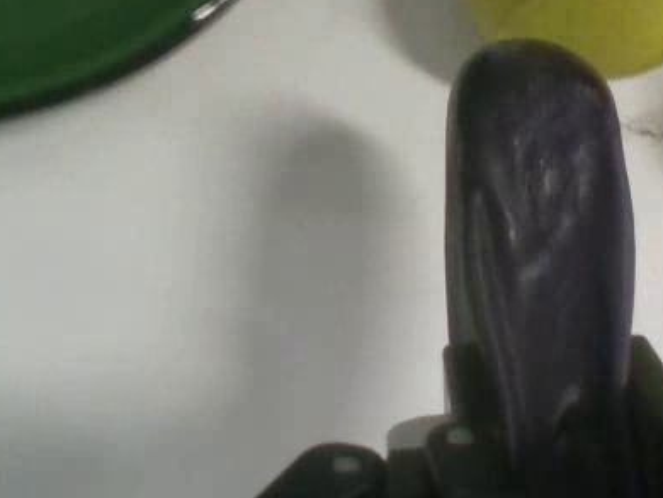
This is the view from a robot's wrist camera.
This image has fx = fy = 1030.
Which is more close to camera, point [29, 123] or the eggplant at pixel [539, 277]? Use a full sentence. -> Checking point [29, 123] against the eggplant at pixel [539, 277], the one with less depth is the eggplant at pixel [539, 277].
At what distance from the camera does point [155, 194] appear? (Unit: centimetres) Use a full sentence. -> Judging by eye, point [155, 194] is 27.6 centimetres from the camera.
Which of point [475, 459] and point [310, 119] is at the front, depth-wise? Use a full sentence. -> Looking at point [475, 459] and point [310, 119], the camera sits closer to point [475, 459].
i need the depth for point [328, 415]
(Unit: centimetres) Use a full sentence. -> Point [328, 415] lies at roughly 27.9 centimetres from the camera.
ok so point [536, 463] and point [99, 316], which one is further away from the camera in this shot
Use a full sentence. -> As for point [536, 463] and point [99, 316], the farther away is point [99, 316].
